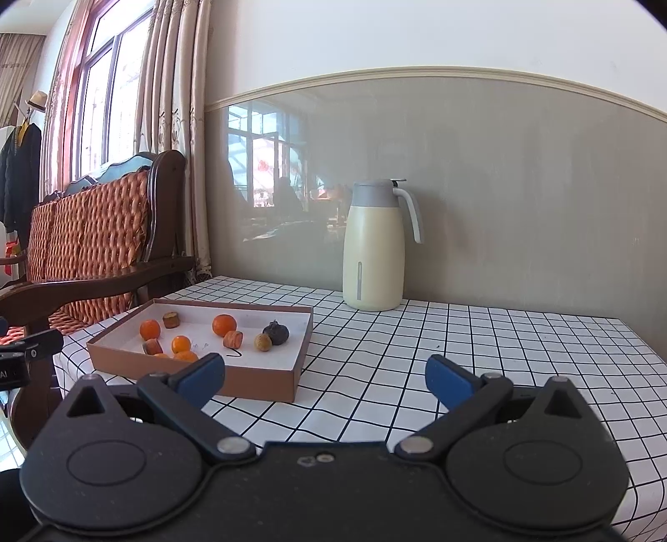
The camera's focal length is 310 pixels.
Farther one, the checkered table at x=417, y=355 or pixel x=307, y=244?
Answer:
pixel x=307, y=244
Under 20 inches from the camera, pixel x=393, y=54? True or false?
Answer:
false
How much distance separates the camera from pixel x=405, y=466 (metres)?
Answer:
~0.051 metres
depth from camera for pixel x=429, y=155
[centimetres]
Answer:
~66.7 centimetres
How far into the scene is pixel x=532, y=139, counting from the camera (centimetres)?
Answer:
~55.3 centimetres
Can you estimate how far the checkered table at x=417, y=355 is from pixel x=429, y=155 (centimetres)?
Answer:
~47.1 centimetres
